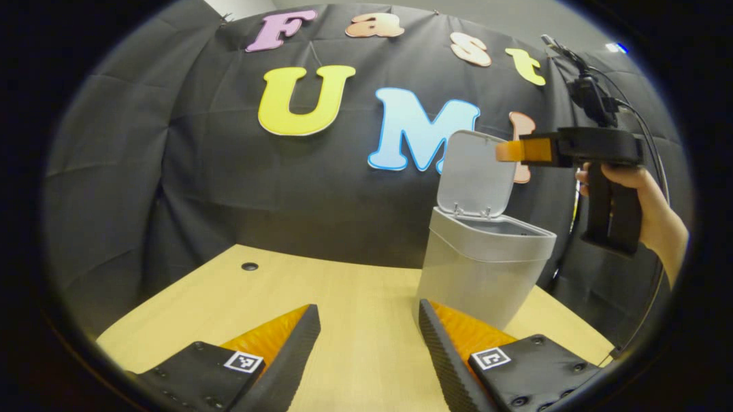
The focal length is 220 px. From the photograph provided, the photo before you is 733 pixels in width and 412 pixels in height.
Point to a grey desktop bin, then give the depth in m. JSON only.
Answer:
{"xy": [482, 269], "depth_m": 0.290}

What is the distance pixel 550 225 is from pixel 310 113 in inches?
48.44

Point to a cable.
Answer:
(648, 136)

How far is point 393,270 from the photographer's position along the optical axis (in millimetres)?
775

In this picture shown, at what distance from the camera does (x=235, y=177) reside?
715 mm

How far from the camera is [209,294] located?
415mm

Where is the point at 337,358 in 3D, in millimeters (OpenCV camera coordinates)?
(-54, 329, 315)

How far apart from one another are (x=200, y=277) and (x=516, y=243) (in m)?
0.78

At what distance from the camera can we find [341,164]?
723mm

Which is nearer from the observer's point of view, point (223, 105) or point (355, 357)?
point (355, 357)

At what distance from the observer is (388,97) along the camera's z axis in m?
0.66

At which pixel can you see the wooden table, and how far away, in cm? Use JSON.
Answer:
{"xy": [339, 300], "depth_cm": 53.9}

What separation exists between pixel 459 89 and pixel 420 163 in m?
0.40

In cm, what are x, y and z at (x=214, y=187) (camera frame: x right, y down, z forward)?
(-61.0, -8.9, 71.9)

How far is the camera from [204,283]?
452mm

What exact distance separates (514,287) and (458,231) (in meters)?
0.17

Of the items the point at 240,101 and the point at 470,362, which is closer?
the point at 470,362

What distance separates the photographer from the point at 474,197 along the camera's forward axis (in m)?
0.50

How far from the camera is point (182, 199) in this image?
720 mm
